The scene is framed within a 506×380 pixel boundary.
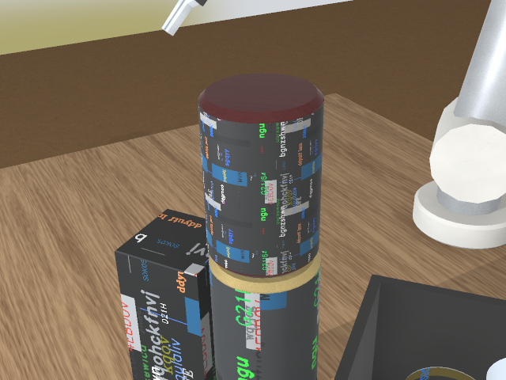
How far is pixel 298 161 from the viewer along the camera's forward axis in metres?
0.36

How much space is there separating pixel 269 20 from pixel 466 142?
457.3 cm

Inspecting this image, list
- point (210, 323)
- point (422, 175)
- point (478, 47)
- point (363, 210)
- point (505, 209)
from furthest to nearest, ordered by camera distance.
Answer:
point (422, 175), point (363, 210), point (505, 209), point (478, 47), point (210, 323)

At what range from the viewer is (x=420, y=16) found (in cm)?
515.4

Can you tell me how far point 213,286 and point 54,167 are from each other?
0.70m

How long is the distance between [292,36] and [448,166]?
408.9cm

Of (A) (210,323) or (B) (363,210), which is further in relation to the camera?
(B) (363,210)

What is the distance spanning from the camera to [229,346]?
0.43 meters

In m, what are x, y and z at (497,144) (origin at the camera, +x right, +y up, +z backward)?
(0.284, 0.053, -0.749)

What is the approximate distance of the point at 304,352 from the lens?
1.417 ft

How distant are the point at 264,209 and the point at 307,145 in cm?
4.4

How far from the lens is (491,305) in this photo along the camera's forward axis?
1.745 feet

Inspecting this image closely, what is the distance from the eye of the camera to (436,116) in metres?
3.32

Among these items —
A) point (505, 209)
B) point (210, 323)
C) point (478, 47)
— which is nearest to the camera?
point (210, 323)

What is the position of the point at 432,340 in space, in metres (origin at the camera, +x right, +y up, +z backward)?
(0.158, -0.133, -0.570)

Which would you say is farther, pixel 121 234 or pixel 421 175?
pixel 421 175

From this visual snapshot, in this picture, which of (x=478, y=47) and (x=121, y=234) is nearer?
(x=478, y=47)

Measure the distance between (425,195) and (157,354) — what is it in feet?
1.62

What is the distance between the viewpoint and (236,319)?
41.2 cm

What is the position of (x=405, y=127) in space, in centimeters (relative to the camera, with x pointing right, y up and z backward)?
(75.9, 31.2, -320.8)

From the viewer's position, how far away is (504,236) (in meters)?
0.81

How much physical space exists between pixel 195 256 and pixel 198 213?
1.477ft

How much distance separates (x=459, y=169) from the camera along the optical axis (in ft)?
2.56
